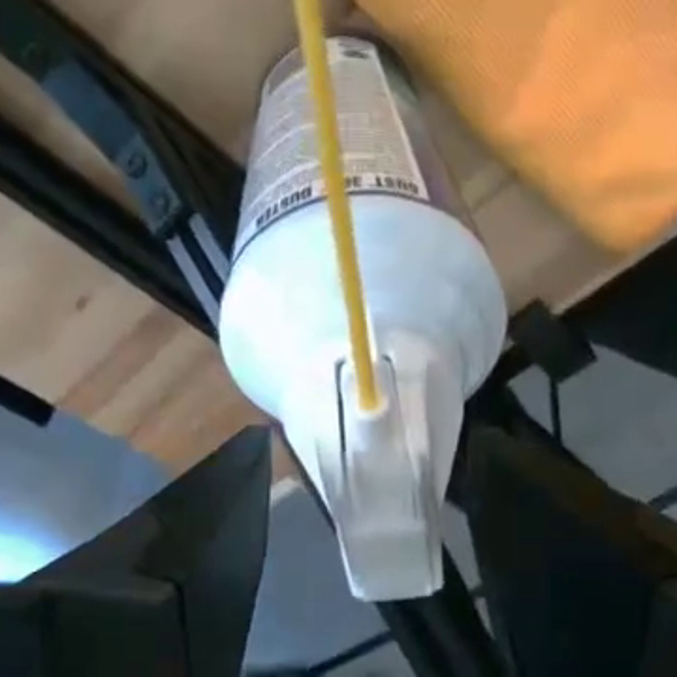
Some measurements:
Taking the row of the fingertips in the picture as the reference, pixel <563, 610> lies below it.
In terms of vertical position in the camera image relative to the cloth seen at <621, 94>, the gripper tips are further down.
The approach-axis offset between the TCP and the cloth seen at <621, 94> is 176 millimetres.
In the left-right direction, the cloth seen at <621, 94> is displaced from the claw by 119 millimetres right.
